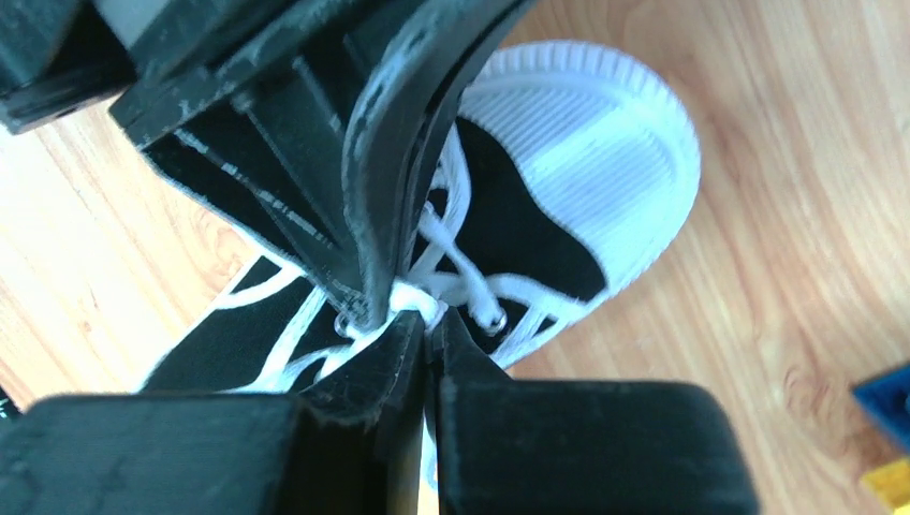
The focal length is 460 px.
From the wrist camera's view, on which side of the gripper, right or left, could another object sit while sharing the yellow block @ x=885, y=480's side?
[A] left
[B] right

B

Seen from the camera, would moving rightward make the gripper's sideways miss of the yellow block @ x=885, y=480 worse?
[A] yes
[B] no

B

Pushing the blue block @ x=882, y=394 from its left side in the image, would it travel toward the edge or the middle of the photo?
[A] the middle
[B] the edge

B

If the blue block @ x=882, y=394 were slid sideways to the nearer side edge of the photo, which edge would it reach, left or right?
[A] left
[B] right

B

